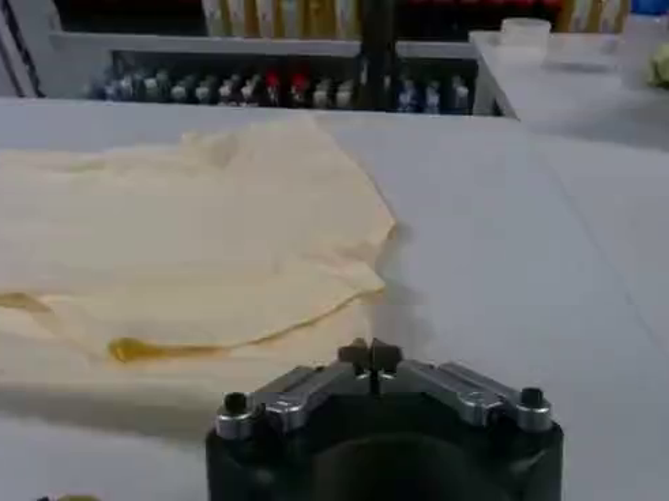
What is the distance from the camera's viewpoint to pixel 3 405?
0.246 m

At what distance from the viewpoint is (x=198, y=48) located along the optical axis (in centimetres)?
127.8

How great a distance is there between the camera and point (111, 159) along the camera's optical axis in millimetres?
477

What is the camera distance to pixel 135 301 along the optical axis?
12.15 inches

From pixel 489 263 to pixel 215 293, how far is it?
0.201 meters

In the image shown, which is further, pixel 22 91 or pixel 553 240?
pixel 22 91

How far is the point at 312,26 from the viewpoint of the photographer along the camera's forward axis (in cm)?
124.1

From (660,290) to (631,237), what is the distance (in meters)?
0.067

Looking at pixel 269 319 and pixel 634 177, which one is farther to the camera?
pixel 634 177

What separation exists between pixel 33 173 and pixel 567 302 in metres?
0.499

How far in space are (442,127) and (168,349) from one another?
1.382ft

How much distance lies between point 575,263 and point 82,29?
4.784 feet

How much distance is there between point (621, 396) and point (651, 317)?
0.264 feet

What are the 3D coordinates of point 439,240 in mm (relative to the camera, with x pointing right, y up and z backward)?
(85, 8, -361)

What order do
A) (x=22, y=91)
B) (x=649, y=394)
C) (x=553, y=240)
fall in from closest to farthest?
(x=649, y=394)
(x=553, y=240)
(x=22, y=91)

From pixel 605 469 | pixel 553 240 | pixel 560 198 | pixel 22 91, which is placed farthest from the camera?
pixel 22 91

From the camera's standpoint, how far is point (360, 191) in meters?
0.421

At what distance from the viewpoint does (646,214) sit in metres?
0.391

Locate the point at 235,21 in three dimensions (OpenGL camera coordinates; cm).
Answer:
(-27.1, 62.6, -125.4)

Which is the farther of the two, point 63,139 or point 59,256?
point 63,139

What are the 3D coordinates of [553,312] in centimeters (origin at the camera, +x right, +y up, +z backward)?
(14.7, -4.1, -29.3)

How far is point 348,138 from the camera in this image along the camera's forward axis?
529 millimetres

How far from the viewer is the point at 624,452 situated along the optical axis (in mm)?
213
